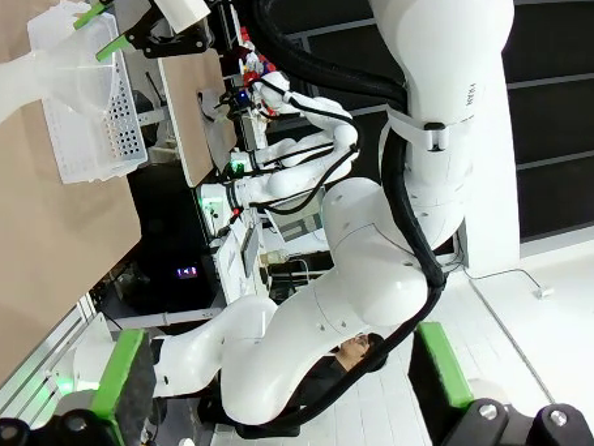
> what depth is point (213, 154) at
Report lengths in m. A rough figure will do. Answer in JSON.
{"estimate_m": 2.2}
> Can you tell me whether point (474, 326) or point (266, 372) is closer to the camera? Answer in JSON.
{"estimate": "point (266, 372)"}
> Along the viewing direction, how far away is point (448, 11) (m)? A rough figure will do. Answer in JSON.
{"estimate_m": 0.3}
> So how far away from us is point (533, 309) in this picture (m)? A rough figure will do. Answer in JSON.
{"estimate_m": 3.9}
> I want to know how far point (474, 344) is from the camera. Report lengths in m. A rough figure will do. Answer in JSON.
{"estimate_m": 3.8}
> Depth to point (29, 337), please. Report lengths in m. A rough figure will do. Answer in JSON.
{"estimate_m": 0.5}
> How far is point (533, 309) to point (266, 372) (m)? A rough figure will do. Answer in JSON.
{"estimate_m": 3.9}
